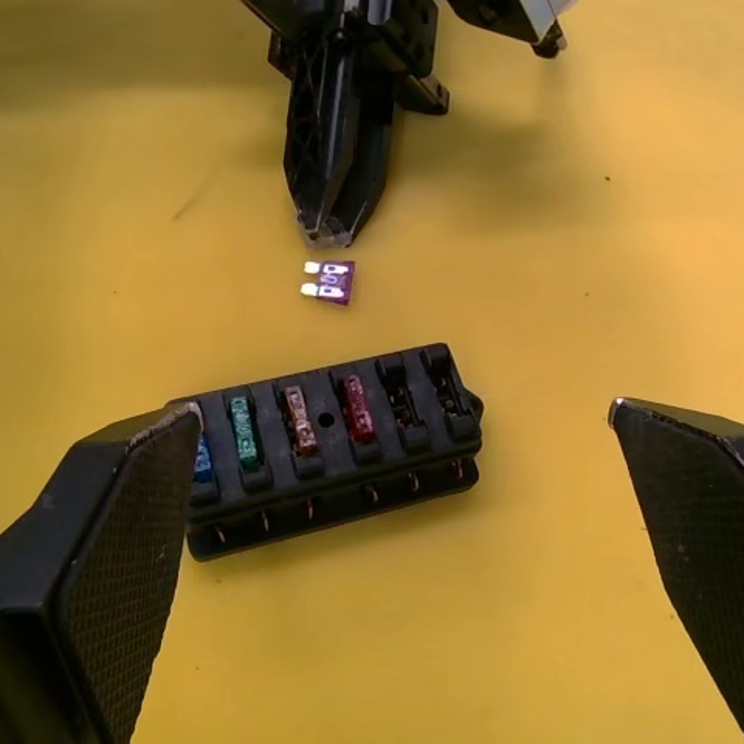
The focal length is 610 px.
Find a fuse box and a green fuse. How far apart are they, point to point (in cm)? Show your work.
Fuse box: at (321, 448), depth ≈ 17.5 cm
Green fuse: at (239, 403), depth ≈ 17.3 cm
Offset in the image plane ≈ 2.7 cm
Depth offset = 17.5 - 17.3 = 0.2 cm
Straight-line distance = sqrt(offset in the image plane^2 + depth offset^2) = sqrt(2.7^2 + 0.2^2) = 2.7 cm
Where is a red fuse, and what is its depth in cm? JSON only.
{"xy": [357, 409], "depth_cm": 17.8}
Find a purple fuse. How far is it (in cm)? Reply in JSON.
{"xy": [335, 275], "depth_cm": 22.9}
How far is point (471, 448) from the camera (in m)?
0.182
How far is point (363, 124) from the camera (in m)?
0.249
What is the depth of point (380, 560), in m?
0.190
